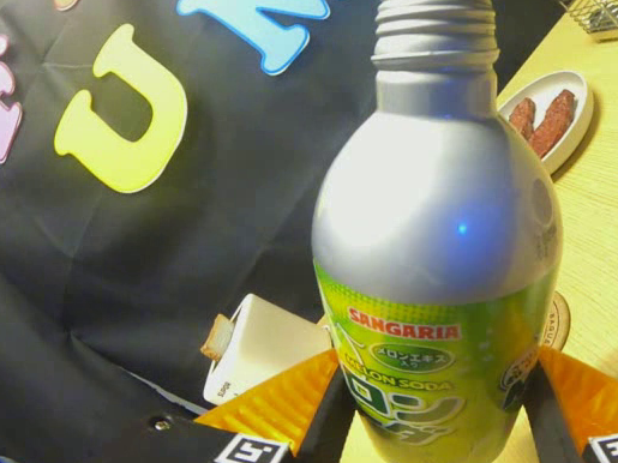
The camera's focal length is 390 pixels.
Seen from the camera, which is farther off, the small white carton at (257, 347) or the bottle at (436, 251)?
The small white carton, by depth.
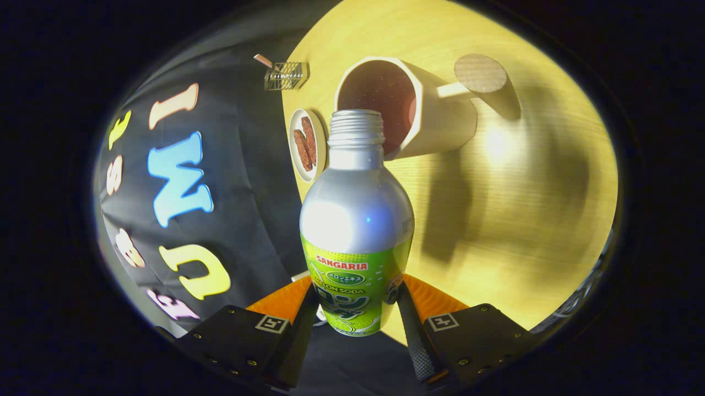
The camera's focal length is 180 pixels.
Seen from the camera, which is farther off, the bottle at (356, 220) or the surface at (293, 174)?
The surface at (293, 174), by depth.
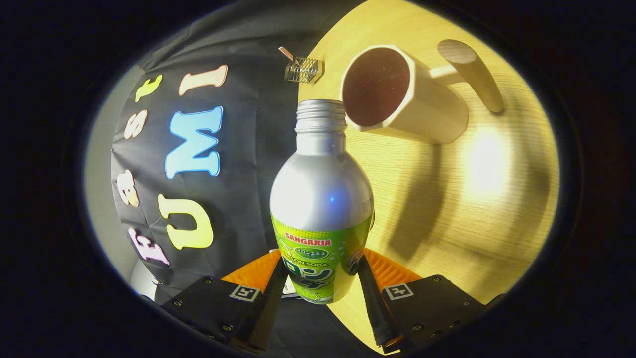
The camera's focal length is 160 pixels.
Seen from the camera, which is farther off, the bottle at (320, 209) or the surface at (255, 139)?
The surface at (255, 139), by depth.
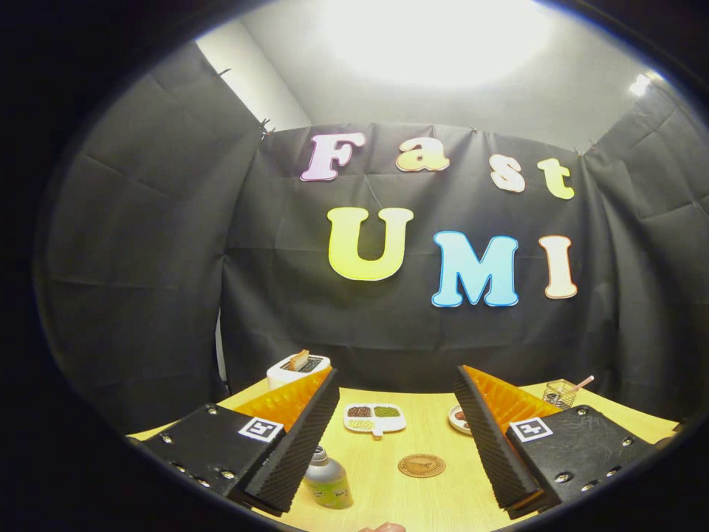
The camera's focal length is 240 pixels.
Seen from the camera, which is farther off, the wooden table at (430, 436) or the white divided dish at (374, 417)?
The white divided dish, by depth.
